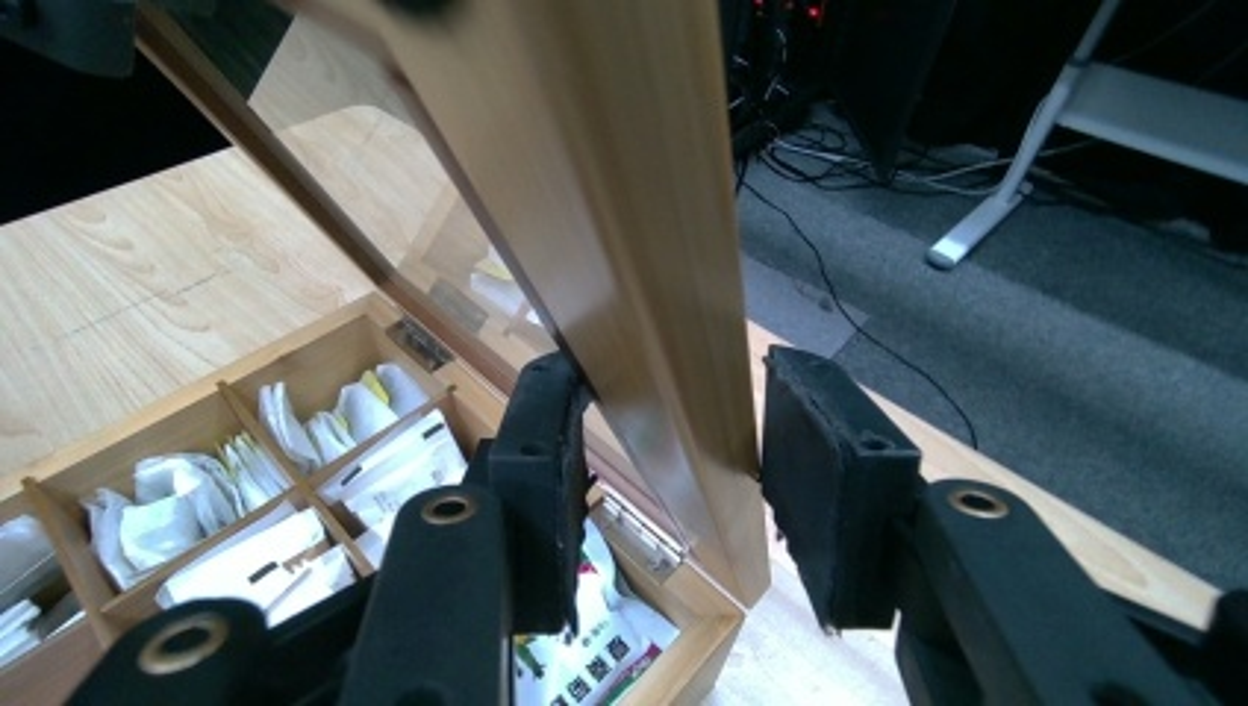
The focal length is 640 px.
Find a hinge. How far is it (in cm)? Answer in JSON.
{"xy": [651, 551], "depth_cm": 22.9}
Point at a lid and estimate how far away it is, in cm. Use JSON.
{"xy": [598, 77], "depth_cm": 4.3}
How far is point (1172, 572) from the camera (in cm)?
31.1
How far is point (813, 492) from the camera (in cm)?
8.1
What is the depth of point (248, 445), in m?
0.27
